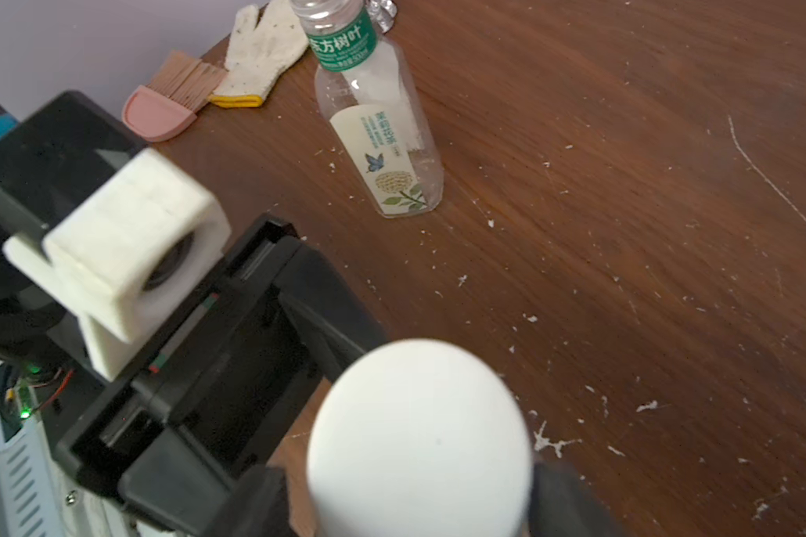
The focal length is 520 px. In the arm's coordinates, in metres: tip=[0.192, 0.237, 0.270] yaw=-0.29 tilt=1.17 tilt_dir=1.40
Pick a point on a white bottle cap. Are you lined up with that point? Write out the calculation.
White bottle cap: pixel (419, 450)
Spot straight below the gripper: (388, 494)
Error right in the picture ~ 0.010 m
Error up in the picture ~ 0.003 m
Picture right, in the arm's axes = (cos(yaw), sin(yaw)) = (cos(-0.29), sin(-0.29)) = (0.958, -0.286)
Picture up, in the arm's axes = (-sin(yaw), cos(yaw)) = (0.286, 0.958)
Move = error right * picture right + error up * picture up = 0.010 * (0.958, -0.286) + 0.003 * (0.286, 0.958) = (0.010, 0.000) m
New position = tip + move = (0.192, 0.237) + (0.010, 0.000) = (0.202, 0.237) m
Distance to move = sqrt(0.010**2 + 0.000**2) = 0.010 m
Lined up (within 0.02 m)? 0.010 < 0.02, so yes
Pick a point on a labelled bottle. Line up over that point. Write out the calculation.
Labelled bottle: pixel (367, 91)
Spot straight below the gripper: (388, 494)
Error right in the picture ~ -0.046 m
Error up in the picture ~ 0.246 m
Picture right, in the arm's axes = (cos(yaw), sin(yaw)) = (cos(-0.29), sin(-0.29)) = (0.958, -0.286)
Picture up, in the arm's axes = (-sin(yaw), cos(yaw)) = (0.286, 0.958)
Move = error right * picture right + error up * picture up = -0.046 * (0.958, -0.286) + 0.246 * (0.286, 0.958) = (0.026, 0.249) m
New position = tip + move = (0.192, 0.237) + (0.026, 0.249) = (0.218, 0.486) m
Distance to move = sqrt(0.026**2 + 0.249**2) = 0.250 m
Already lined up (within 0.02 m)? 0.250 >= 0.02, so no
